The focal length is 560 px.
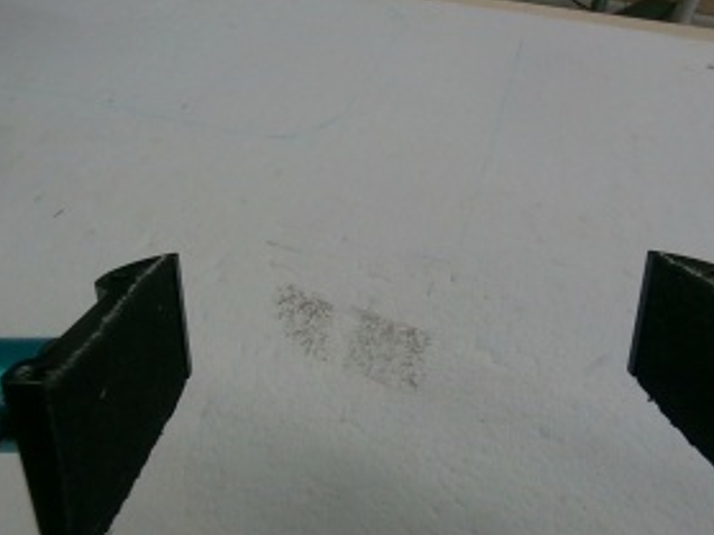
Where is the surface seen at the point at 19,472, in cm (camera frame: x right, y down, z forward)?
(-7.8, 4.7, 12.7)

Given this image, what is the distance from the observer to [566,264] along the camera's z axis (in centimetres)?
19.7

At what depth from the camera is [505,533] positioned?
0.131 meters

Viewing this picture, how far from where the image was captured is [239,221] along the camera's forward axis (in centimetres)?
21.1

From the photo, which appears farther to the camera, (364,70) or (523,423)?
(364,70)

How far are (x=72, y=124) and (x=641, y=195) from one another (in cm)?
25.5

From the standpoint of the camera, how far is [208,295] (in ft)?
0.600

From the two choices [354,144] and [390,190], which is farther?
[354,144]

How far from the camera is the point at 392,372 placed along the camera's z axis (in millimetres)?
163

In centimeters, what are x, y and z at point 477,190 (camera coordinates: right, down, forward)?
(4.9, -3.1, 22.7)

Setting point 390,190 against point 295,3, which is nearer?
point 390,190

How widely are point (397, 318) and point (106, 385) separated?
113mm

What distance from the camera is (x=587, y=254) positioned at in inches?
7.91

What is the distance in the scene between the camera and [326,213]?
21.4cm

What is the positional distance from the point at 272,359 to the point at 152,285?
0.259ft

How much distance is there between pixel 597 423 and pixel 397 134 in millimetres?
155

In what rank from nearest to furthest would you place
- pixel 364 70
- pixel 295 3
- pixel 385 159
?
pixel 385 159 → pixel 364 70 → pixel 295 3

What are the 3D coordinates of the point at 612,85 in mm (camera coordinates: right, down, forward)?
(137, -97, 297)

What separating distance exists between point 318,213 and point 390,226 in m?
0.028

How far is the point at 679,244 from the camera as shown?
20.7cm

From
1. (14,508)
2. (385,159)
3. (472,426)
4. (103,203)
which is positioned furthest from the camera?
(385,159)

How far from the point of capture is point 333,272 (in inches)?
7.55

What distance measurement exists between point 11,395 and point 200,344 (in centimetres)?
10.6
